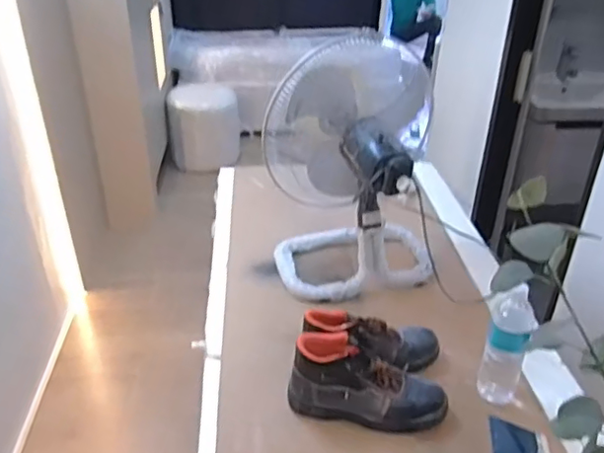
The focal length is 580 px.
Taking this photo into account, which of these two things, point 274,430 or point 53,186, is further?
point 53,186

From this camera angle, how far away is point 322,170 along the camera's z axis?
56.57 inches

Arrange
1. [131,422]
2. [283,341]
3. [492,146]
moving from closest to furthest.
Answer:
[283,341] < [131,422] < [492,146]

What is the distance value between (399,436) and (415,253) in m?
0.589

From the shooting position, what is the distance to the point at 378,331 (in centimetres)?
113.2

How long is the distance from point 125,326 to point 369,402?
1.647m

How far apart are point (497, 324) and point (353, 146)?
475 mm

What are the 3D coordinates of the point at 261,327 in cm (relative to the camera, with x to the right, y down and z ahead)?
(-9.0, 22.0, 126.6)

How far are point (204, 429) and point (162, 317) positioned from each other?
149.1 centimetres

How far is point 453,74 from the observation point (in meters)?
2.650

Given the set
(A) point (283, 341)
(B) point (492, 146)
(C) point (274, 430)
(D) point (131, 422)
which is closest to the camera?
(C) point (274, 430)

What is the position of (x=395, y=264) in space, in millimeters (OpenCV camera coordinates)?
(244, 98, 1515)

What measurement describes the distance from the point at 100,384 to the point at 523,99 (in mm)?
1958

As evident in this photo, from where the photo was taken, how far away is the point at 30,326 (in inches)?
79.06

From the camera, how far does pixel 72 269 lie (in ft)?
8.040

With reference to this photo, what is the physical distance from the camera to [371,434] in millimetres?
1061

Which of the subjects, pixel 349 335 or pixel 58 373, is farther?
pixel 58 373

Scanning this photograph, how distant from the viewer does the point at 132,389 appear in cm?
219.7

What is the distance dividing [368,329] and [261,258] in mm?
466

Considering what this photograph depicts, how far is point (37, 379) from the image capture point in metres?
2.102

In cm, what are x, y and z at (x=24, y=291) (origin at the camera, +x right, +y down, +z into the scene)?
(-97.2, 22.8, 202.5)

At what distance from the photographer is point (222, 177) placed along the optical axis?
1.936 m
